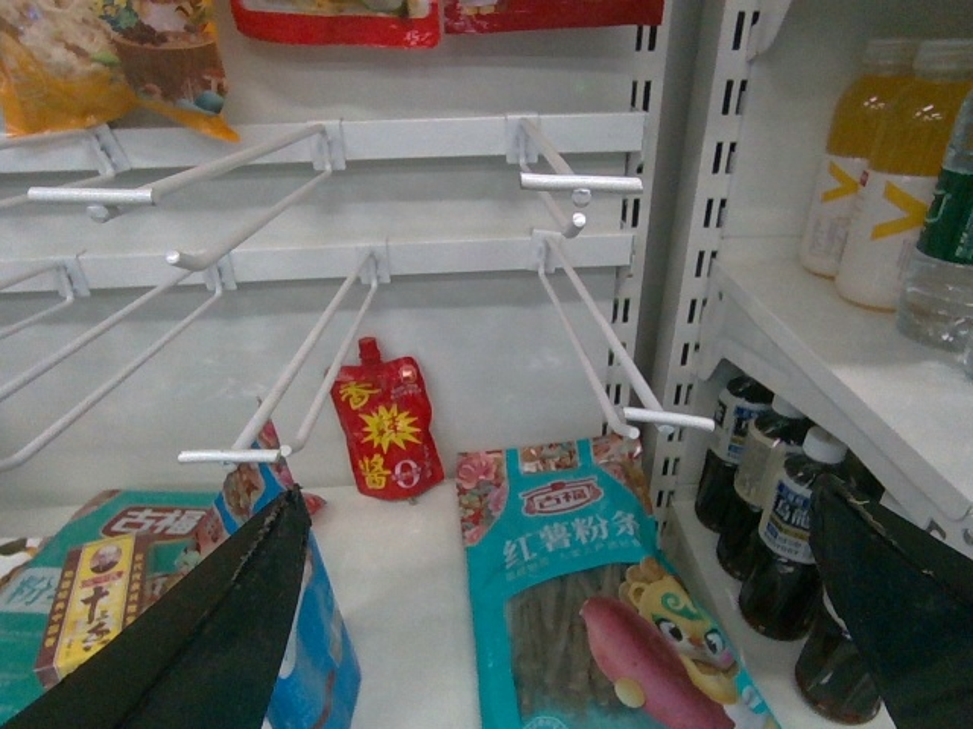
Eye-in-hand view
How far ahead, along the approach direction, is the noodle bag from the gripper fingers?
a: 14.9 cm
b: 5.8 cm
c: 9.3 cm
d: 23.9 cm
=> d
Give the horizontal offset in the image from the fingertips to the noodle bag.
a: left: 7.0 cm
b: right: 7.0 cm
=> b
